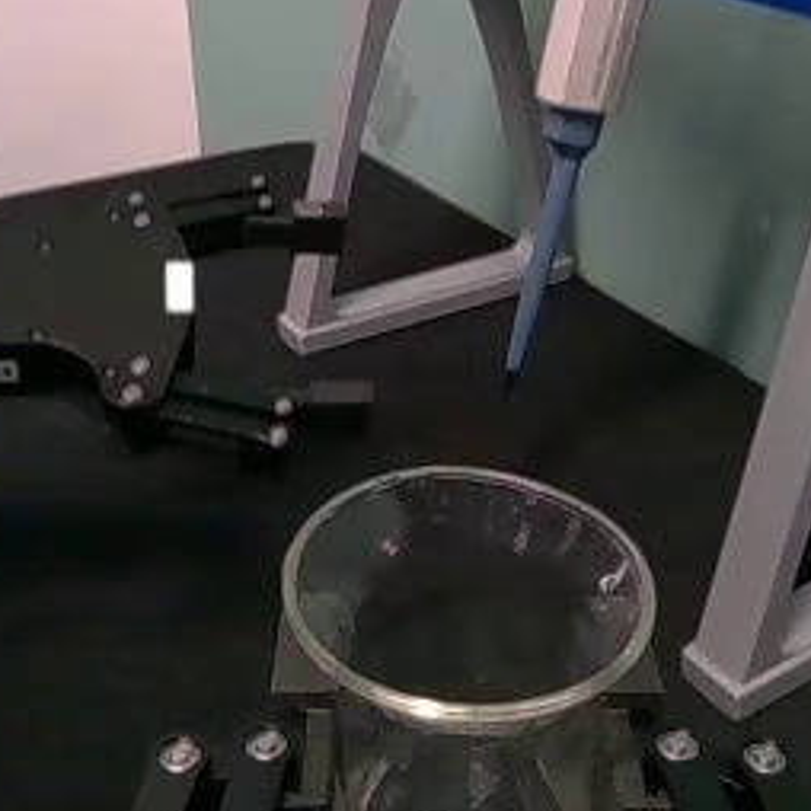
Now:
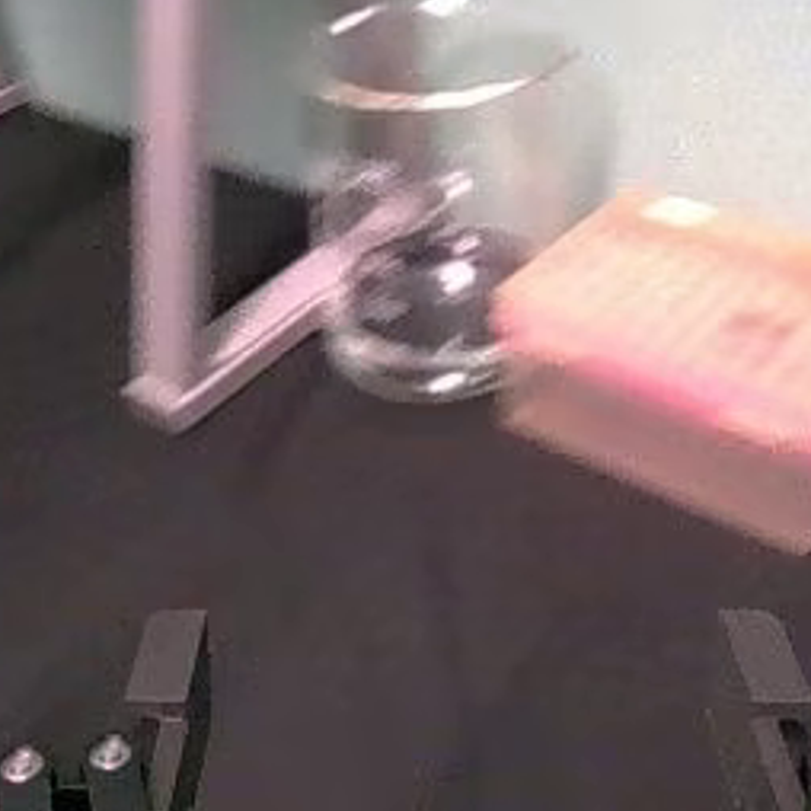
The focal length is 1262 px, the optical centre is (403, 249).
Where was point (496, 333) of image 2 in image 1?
out of view
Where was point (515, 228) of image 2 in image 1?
out of view
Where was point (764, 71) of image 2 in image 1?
out of view
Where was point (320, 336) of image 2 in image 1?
out of view
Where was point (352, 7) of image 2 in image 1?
out of view
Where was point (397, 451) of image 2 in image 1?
out of view
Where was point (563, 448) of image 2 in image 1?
out of view
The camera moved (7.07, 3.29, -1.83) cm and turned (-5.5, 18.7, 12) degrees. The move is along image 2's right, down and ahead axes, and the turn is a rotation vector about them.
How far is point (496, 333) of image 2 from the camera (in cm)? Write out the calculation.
Match in image 1: out of view, so can't triangulate
Estimated depth ~ 42.6 cm
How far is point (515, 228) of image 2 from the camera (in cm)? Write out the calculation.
Match in image 1: out of view, so can't triangulate
Estimated depth ~ 41.3 cm
